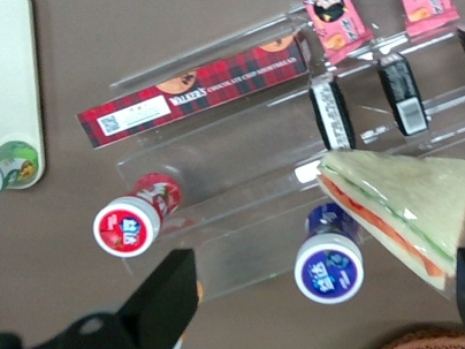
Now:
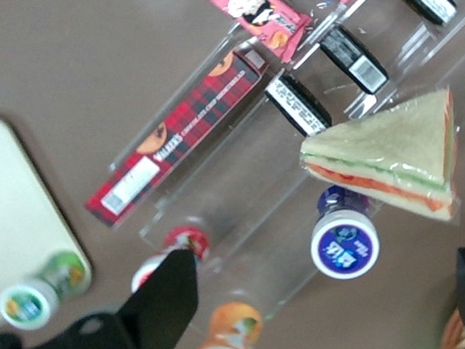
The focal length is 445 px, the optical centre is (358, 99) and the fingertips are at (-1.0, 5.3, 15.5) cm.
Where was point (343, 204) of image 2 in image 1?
[341, 228]
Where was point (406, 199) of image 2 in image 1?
[406, 251]
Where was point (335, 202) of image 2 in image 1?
[331, 221]
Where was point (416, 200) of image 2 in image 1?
[415, 257]
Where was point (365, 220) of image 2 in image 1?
[358, 254]
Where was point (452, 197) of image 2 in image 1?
[454, 270]
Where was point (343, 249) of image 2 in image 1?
[327, 273]
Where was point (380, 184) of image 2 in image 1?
[386, 226]
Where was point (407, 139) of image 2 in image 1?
[431, 196]
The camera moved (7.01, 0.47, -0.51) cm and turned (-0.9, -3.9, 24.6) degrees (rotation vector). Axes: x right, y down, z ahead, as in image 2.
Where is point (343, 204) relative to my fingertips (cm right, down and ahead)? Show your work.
Match in image 1: (341, 228)
Lens distortion: small
Without the rotation = (341, 228) rotated by (0.9, 3.9, -24.6) degrees = (424, 210)
Disparity in x = 424 - 343 = 81 px
Pixels from centre = 424 - 358 = 66 px
Depth = (focal length * move right - pixels from centre * move ahead) / disparity = (445 * 7.01 - 66 * (-0.51)) / 81 = (3119.45 - (-33.66)) / 81 = 3153.11 / 81 = 38.9 cm
Right of the camera = (x - centre x) * depth / focal length = (343 - 358) * 38.9 / 445 = -1.3 cm
Down from the camera = (y - centre y) * depth / focal length = (204 - 99) * 38.9 / 445 = 9.2 cm
From the fingertips = (right, down, depth) - fingertips = (-1.3, 9.2, 38.9) - (-1.0, 5.3, 15.5) = (-0.3, 3.9, 23.4) cm
Would closing now pinch that exact spot? no
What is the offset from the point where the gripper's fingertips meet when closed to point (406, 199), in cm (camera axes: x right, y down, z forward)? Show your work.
Match in image 1: (406, 251)
Lens distortion: small
Without the rotation = (406, 251) rotated by (0.9, 3.9, -24.6) degrees = (494, 205)
Disparity in x = 494 - 406 = 88 px
Pixels from centre = 494 - 358 = 136 px
Depth = (focal length * move right - pixels from centre * move ahead) / disparity = (445 * 7.01 - 136 * (-0.51)) / 88 = (3119.45 - (-69.36)) / 88 = 3188.81 / 88 = 36.2 cm
Right of the camera = (x - centre x) * depth / focal length = (406 - 358) * 36.2 / 445 = 3.9 cm
Down from the camera = (y - centre y) * depth / focal length = (199 - 99) * 36.2 / 445 = 8.1 cm
From the fingertips = (right, down, depth) - fingertips = (3.9, 8.1, 36.2) - (-1.0, 5.3, 15.5) = (4.9, 2.8, 20.7) cm
Would closing now pinch that exact spot? no
